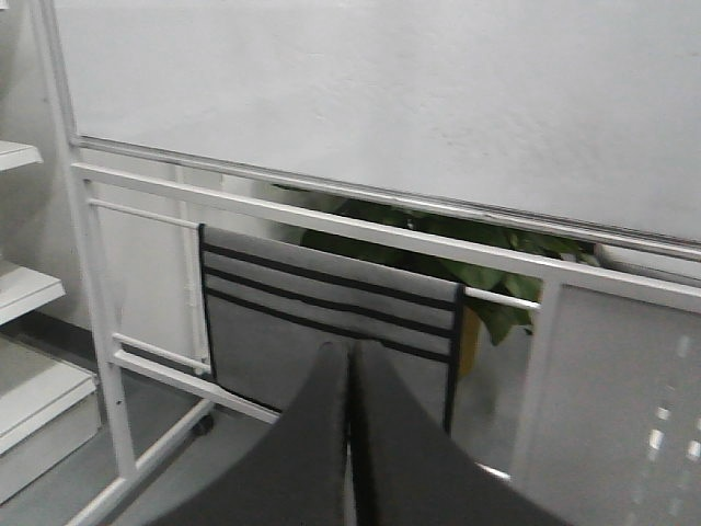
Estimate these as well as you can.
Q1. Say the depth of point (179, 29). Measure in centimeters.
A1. It's roughly 72.2 centimeters from the lens.

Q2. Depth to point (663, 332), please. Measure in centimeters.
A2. 57.8 centimeters from the camera.

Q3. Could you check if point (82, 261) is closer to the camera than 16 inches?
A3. no

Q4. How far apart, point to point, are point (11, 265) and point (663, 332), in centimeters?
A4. roughly 139.9 centimeters

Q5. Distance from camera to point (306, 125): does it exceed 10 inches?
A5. yes

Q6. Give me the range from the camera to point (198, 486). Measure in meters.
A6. 1.283 meters or so.

